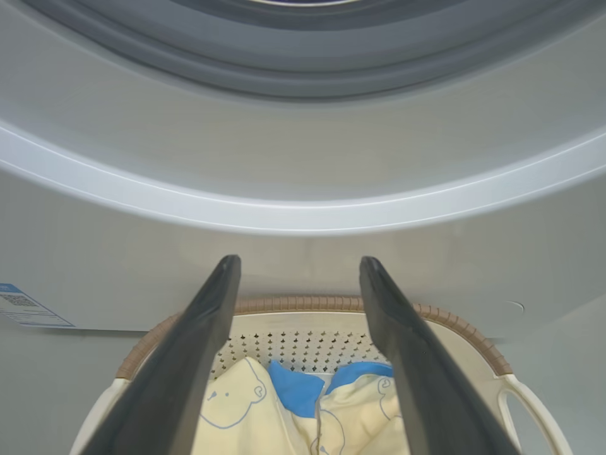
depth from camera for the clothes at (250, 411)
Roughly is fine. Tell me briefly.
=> About 268 mm from the camera.
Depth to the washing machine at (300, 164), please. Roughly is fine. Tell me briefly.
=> Looks like 169 mm.
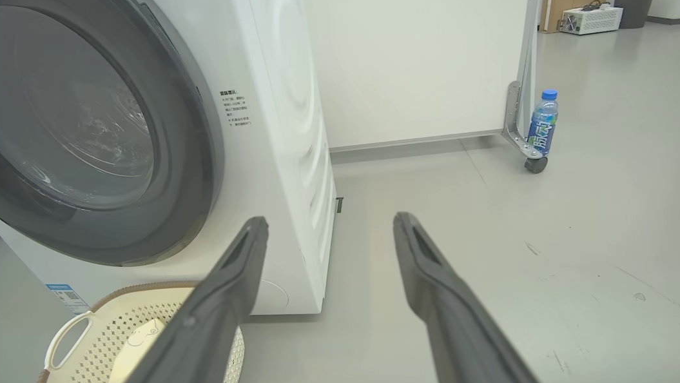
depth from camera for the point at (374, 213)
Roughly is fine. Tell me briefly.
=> About 910 mm from the camera.
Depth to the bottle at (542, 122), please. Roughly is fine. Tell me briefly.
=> Looks like 982 mm.
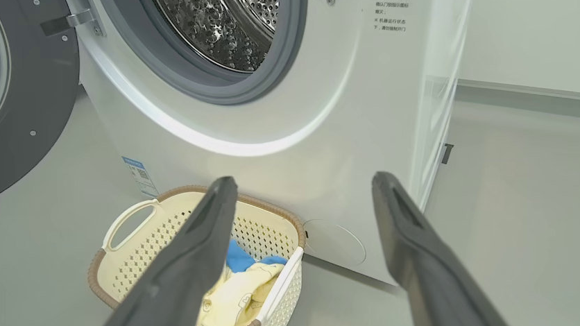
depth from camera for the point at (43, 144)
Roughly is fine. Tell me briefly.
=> About 524 mm from the camera.
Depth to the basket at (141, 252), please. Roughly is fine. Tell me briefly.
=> Looks like 573 mm.
